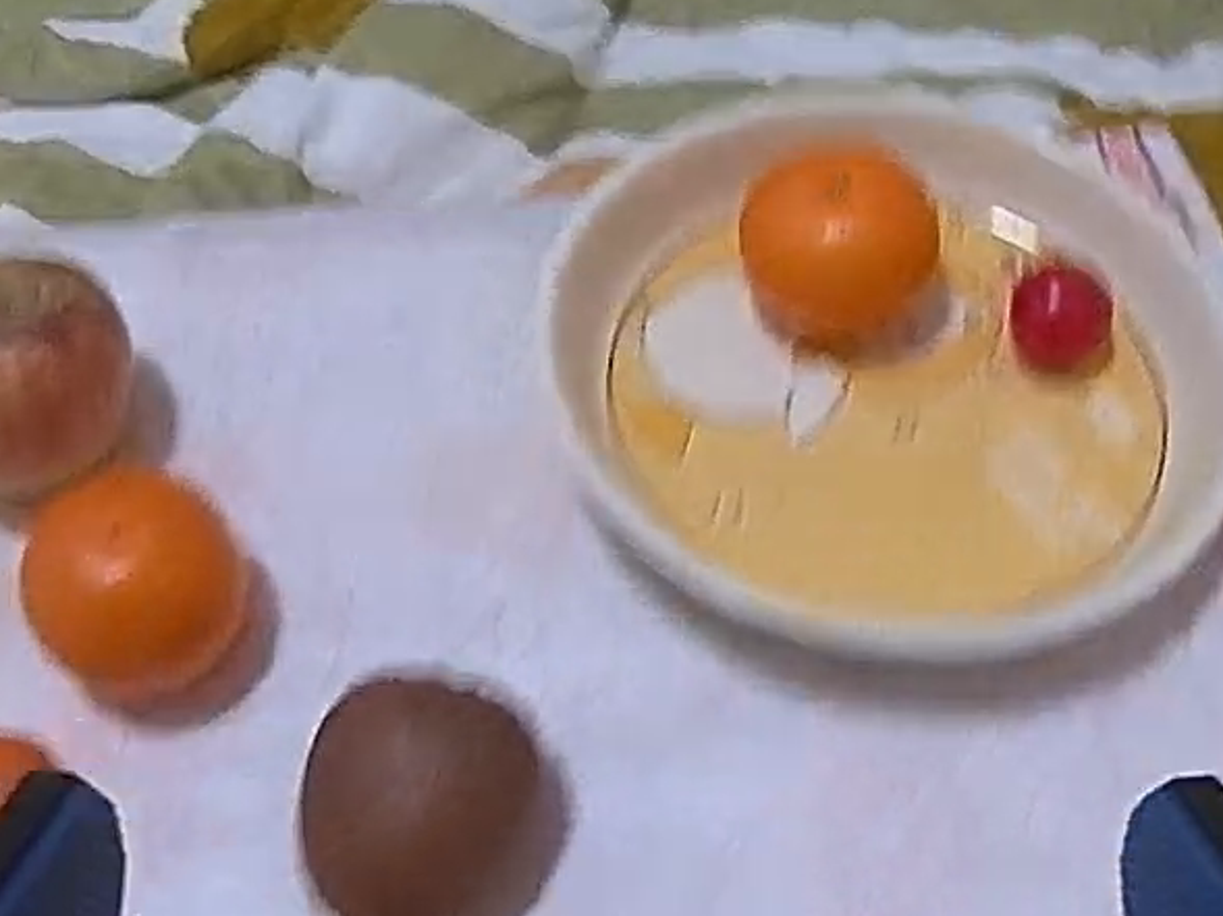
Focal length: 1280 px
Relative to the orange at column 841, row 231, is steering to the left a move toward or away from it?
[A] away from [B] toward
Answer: [A]
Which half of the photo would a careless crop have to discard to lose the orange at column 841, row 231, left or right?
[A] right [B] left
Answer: [A]
